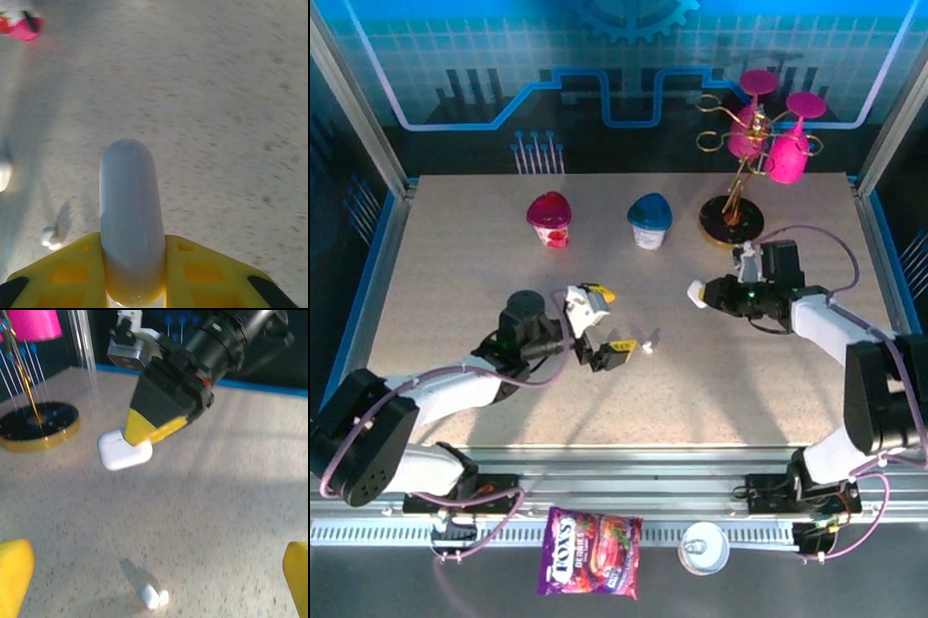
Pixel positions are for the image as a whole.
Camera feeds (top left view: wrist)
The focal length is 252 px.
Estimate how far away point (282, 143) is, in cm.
14.5
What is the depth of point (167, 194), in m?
0.195
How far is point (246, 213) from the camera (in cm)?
15.6
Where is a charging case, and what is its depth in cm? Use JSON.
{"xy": [128, 205], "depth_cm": 8.1}
